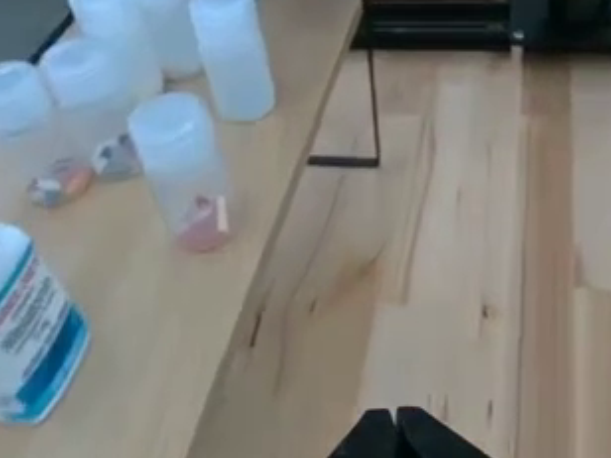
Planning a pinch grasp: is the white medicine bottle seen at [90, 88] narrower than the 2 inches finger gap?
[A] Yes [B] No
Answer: A
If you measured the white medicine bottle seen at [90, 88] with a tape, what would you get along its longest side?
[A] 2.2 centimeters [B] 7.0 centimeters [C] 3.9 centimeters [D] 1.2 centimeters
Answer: B
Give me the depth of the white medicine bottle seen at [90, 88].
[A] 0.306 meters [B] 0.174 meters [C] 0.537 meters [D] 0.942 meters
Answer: A
